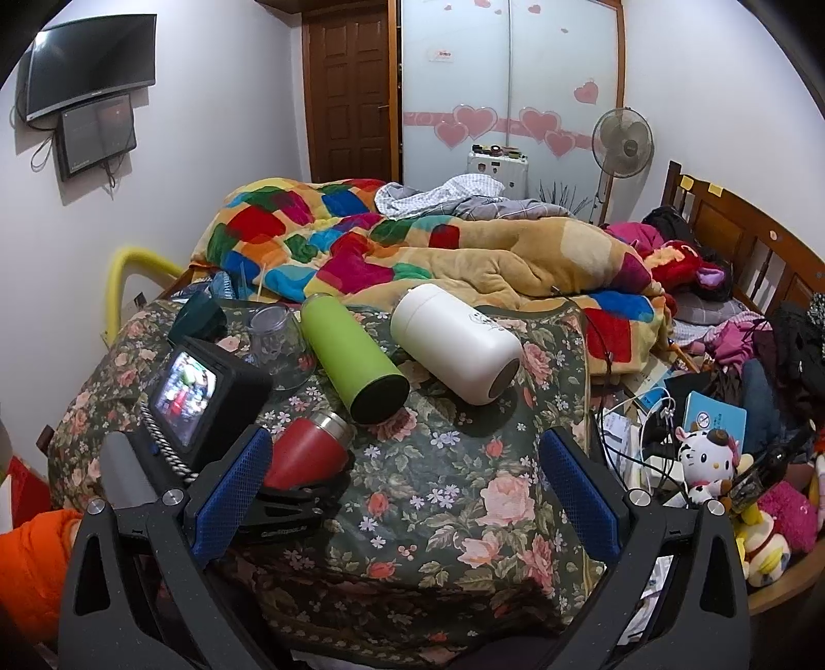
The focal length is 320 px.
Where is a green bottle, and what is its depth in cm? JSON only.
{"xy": [374, 389], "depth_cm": 28.8}
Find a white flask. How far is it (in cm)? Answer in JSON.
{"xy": [477, 356], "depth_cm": 28.5}
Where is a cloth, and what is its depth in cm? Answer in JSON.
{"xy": [445, 550], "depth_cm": 22.2}
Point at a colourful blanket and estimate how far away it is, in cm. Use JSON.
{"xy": [299, 238], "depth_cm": 85.3}
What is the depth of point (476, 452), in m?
0.291
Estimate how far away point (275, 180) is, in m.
0.989
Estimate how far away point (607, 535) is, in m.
0.063
